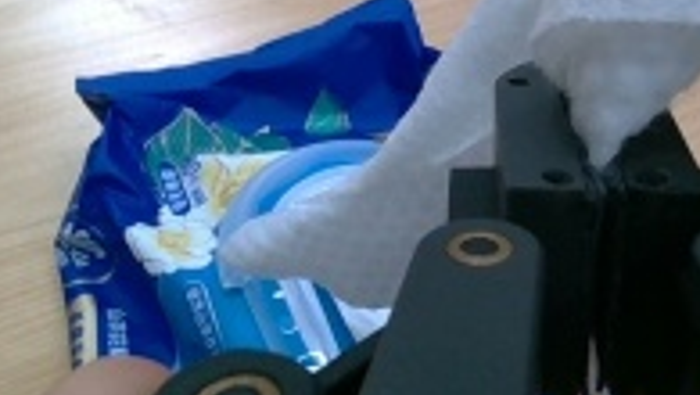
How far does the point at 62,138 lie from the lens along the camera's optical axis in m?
0.277

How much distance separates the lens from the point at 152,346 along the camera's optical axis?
0.674 feet

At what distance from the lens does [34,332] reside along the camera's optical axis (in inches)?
8.71

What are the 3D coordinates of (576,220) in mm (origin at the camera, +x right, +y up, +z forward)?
(23, -2, 78)

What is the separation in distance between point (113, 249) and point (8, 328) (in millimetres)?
32

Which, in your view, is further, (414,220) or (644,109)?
(414,220)

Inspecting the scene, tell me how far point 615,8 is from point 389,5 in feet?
0.618

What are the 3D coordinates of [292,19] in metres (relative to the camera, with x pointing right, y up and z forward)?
(-0.023, 0.075, 0.333)

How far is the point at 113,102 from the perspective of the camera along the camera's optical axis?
23.4cm

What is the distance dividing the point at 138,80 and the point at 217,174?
55 millimetres

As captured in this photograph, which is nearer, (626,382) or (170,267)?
(626,382)

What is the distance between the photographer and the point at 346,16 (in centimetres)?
26.7

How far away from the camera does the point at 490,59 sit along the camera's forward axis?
0.110 m

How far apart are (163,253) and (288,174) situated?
0.037 m

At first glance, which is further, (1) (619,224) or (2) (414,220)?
(2) (414,220)

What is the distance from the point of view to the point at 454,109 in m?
0.119

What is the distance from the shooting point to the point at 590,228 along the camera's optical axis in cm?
7.8

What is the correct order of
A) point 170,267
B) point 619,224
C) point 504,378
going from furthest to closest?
point 170,267, point 619,224, point 504,378

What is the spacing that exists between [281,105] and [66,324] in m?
0.090

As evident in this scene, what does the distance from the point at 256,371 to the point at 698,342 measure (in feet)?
0.136

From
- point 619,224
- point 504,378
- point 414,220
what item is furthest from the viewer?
point 414,220

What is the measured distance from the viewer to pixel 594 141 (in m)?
0.089

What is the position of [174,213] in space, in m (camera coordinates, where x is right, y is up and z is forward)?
(-0.045, -0.004, 0.219)
